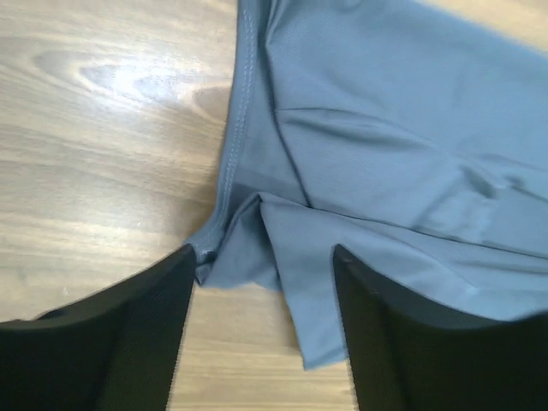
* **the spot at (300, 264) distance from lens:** 238 millimetres
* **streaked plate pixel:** no streaked plate in this image
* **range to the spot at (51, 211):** 202 millimetres
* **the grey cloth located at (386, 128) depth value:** 234 millimetres
